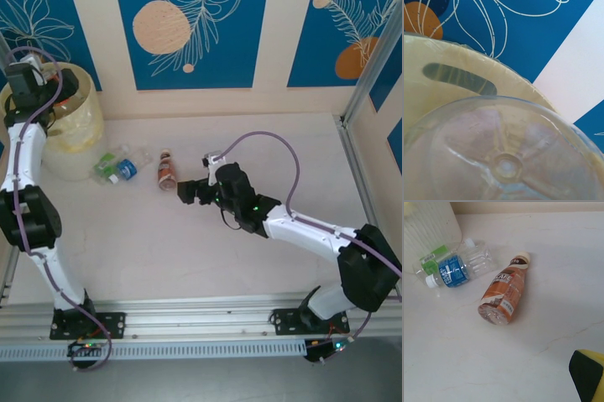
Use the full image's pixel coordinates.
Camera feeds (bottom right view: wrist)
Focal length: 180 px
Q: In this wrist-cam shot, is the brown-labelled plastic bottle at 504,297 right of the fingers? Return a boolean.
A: true
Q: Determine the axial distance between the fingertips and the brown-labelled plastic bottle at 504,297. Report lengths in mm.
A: 179 mm.
